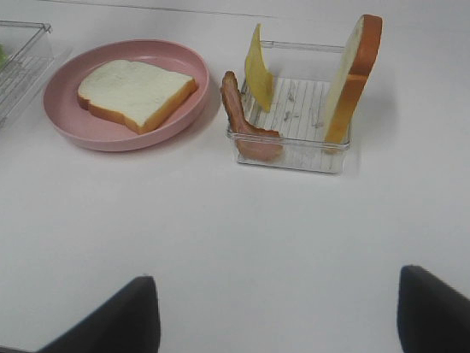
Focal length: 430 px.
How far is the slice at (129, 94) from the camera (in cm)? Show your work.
Real size ≈ 12.8 cm
Opposite edges: (82, 80), (176, 108)
Size in the image = √((176 - 82)² + (108 - 80)²) = 98 px
Distance = focal length × real size / size in the image = 430 × 12.8 / 98 = 56.2 cm
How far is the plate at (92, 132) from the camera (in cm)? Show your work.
Real size ≈ 19.7 cm
Opposite edges: (43, 107), (208, 84)
Size in the image = √((208 - 43)² + (107 - 84)²) = 167 px
Distance = focal length × real size / size in the image = 430 × 19.7 / 167 = 50.7 cm
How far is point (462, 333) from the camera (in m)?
0.09
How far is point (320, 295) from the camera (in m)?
0.38
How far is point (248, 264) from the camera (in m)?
0.40
